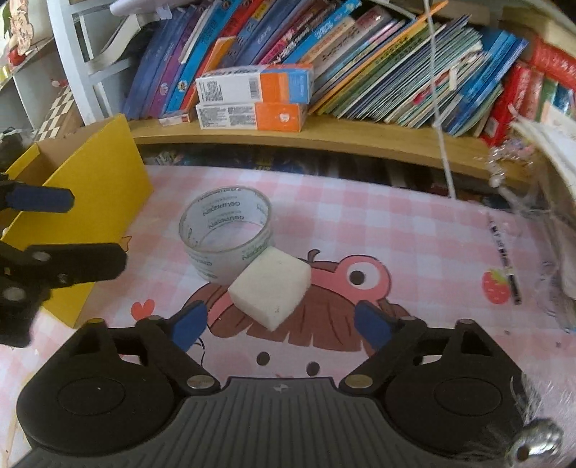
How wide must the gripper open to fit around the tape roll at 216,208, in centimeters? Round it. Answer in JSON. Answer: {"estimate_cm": 9}
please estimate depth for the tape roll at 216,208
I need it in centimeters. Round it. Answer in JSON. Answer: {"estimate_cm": 26}
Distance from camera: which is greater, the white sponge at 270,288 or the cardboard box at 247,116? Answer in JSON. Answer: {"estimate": "cardboard box"}
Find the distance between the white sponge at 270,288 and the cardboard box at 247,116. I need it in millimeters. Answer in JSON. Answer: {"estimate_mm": 237}
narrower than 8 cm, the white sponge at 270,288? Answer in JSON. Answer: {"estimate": true}
